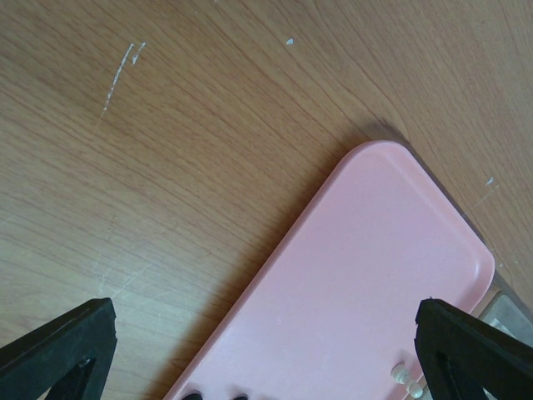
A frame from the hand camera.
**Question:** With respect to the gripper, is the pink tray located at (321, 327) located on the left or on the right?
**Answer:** right

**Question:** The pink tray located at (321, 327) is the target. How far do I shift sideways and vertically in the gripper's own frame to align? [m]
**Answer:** right by 0.041, down by 0.113

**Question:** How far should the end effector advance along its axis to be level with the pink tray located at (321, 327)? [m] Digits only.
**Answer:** 0.107

